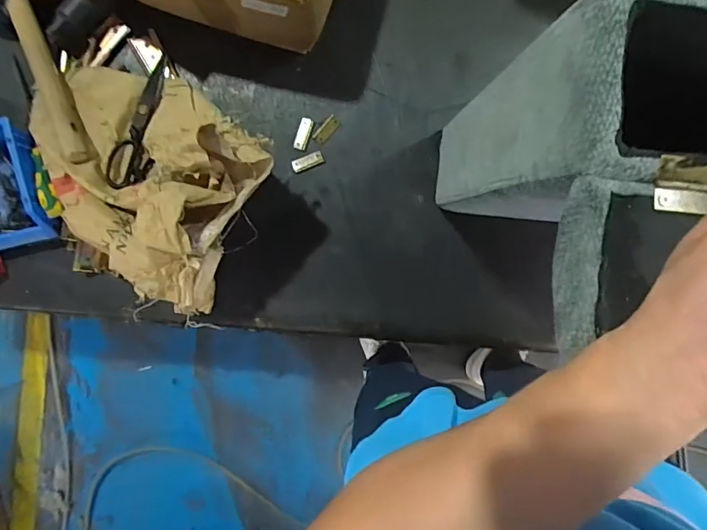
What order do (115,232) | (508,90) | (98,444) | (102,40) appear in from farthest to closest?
(98,444)
(102,40)
(115,232)
(508,90)

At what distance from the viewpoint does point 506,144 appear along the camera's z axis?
44.5cm

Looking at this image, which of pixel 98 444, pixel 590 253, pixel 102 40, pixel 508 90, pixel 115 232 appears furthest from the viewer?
pixel 98 444

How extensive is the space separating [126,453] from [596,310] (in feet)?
3.921

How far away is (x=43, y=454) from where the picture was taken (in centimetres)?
107.8

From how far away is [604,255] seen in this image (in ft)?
1.012

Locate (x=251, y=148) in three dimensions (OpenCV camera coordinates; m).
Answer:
(-0.126, -0.144, 0.584)

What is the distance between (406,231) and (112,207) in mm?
436

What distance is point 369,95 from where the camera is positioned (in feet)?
2.493

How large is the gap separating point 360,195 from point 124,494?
3.191 feet

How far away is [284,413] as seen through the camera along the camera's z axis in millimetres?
1209

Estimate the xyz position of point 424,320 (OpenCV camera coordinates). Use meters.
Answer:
(0.119, 0.094, 0.794)

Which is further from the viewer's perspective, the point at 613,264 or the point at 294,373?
the point at 294,373

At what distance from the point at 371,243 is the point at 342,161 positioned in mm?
142

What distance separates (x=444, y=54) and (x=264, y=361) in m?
0.795

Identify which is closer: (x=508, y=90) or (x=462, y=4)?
(x=508, y=90)

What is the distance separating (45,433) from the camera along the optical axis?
1074 millimetres

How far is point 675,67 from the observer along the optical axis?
1.691 ft

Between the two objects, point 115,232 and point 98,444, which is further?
point 98,444

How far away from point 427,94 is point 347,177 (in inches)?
7.28

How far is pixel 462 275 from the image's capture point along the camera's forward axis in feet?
2.574

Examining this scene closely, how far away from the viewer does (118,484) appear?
1.154 meters

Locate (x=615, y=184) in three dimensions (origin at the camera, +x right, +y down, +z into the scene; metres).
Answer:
(0.172, -0.053, 0.311)
